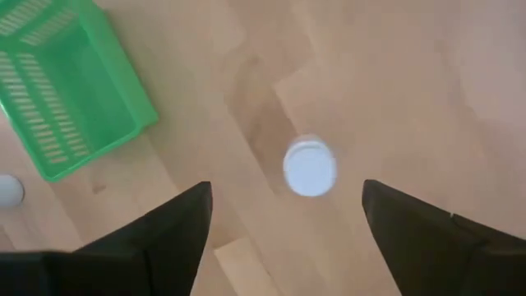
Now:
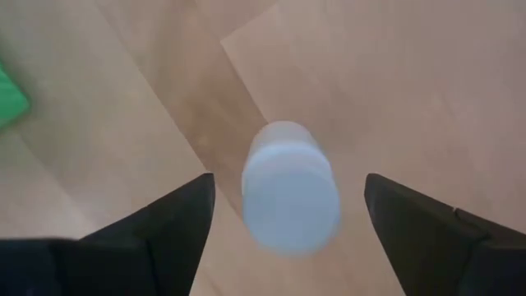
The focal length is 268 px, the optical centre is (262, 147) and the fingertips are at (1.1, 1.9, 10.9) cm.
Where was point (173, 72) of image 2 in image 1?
[243, 103]
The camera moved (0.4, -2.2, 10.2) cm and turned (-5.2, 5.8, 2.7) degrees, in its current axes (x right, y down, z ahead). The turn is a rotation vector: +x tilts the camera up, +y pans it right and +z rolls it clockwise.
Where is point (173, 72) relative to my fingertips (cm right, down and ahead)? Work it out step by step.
In image 1: (243, 103)
Lens distortion: small
Without the rotation = (243, 103) rotated by (5.2, -5.8, -2.7) degrees = (212, 78)
Disparity in x = 212 - 173 = 39 px
Pixels from centre = 212 - 262 = -50 px
Depth = (focal length * move right - pixels from centre * move ahead) / disparity = (268 * 0.4 - (-50) * 10.2) / 39 = (107.2 - (-510)) / 39 = 617.2 / 39 = 15.8 cm
Right of the camera = (x - centre x) * depth / focal length = (173 - 262) * 15.8 / 268 = -5.2 cm
Down from the camera = (y - centre y) * depth / focal length = (72 - 147) * 15.8 / 268 = -4.4 cm
From the fingertips = (right, down, depth) - fingertips = (-5.2, -4.4, 15.8) - (1.1, 1.9, 10.9) = (-6.3, -6.3, 4.9) cm
Between the fingers? no
